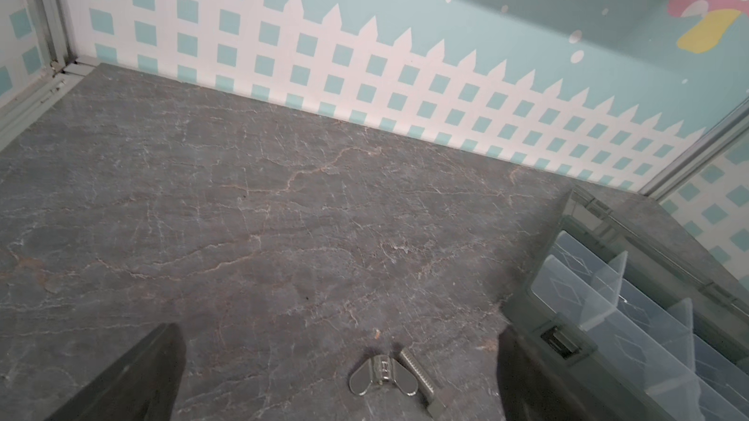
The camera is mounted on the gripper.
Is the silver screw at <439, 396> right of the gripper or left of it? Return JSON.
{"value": "right"}
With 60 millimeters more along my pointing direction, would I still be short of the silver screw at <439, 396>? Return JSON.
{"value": true}
